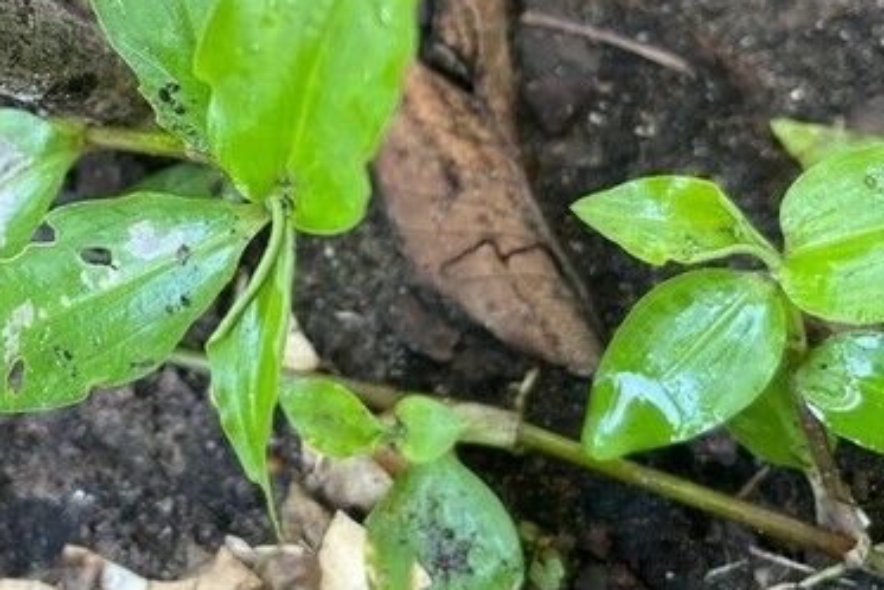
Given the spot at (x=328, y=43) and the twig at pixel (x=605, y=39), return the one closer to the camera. the spot at (x=328, y=43)
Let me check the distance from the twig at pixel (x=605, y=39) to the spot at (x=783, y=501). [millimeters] ~63 millimeters
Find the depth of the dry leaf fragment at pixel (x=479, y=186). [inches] ~11.4 inches
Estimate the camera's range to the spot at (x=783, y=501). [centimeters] ~27.9 centimeters
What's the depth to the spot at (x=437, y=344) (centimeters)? ~29.0 centimeters
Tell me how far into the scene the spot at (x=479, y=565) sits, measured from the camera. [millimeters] ~267 millimeters
